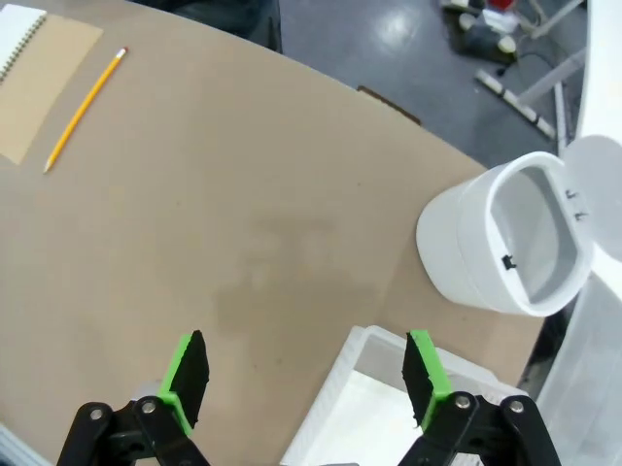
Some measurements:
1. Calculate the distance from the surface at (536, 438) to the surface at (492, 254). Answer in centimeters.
19.3 centimeters or so.
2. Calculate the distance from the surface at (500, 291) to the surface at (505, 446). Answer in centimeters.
19.9 centimeters or so.
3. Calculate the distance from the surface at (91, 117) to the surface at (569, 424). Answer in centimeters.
166.3 centimeters or so.
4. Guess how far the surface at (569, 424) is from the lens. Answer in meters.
I'd estimate 0.980 meters.
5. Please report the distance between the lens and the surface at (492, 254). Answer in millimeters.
242 millimeters.
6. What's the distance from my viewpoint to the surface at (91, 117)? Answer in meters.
Estimated at 0.343 meters.
